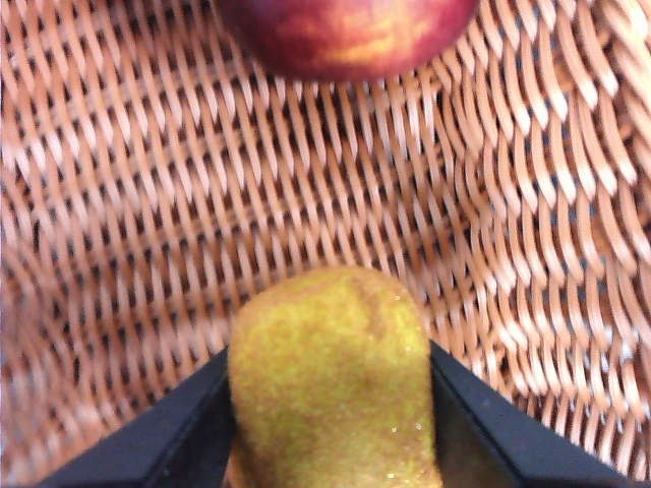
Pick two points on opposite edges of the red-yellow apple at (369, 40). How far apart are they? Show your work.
Real size ~ 5.0 cm
Edges: (240, 40), (454, 40)
Size in pixels = 454 - 240 = 214 px
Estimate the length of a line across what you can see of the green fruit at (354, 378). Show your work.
Real size ~ 4.2 cm
Edges: (230, 382), (429, 376)
Size in pixels = sqrt((429 - 230)**2 + (382 - 376)**2) = 199 px
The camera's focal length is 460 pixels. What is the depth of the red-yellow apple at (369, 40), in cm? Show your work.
Distance = focal length * real size / size in pixels = 460 * 5.0 / 214 = 10.7 cm
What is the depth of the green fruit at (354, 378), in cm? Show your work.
Distance = focal length * real size / size in pixels = 460 * 4.2 / 199 = 9.7 cm
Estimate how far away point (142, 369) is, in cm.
14.3
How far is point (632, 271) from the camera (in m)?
0.108
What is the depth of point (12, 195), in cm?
13.6
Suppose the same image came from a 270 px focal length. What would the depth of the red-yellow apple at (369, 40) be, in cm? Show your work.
Distance = focal length * real size / size in pixels = 270 * 5.0 / 214 = 6.3 cm
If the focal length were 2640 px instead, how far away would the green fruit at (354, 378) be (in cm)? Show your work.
Distance = focal length * real size / size in pixels = 2640 * 4.2 / 199 = 55.7 cm
